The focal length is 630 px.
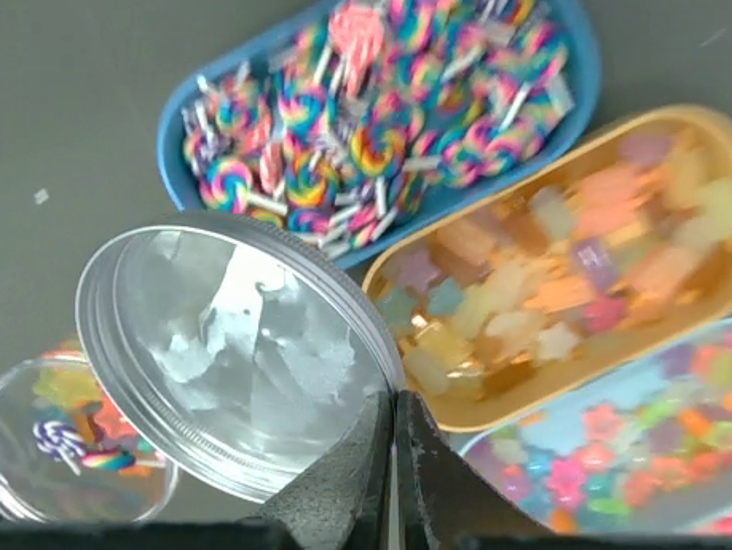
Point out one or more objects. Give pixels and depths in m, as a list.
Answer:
- silver lid (228, 354): 0.168 m

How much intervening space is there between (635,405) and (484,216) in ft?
0.449

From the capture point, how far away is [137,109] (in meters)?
0.322

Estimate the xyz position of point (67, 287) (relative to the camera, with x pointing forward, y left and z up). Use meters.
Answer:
(0.345, 0.159, -0.007)

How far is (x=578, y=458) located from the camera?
1.106 feet

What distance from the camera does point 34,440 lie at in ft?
0.968

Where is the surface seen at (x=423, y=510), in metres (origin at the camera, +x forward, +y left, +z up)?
(0.081, -0.008, -0.032)

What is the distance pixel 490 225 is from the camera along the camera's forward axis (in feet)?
1.006

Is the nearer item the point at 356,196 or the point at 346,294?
the point at 346,294

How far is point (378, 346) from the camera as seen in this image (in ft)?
0.467

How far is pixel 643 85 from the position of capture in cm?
30.0

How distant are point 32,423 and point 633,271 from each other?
0.294 metres

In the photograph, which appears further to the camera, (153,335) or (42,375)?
(42,375)

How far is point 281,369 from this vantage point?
165 millimetres

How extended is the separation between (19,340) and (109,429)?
3.95 inches

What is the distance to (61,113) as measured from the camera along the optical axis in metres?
0.325

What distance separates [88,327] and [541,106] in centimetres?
21.0

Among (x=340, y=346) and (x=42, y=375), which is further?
(x=42, y=375)
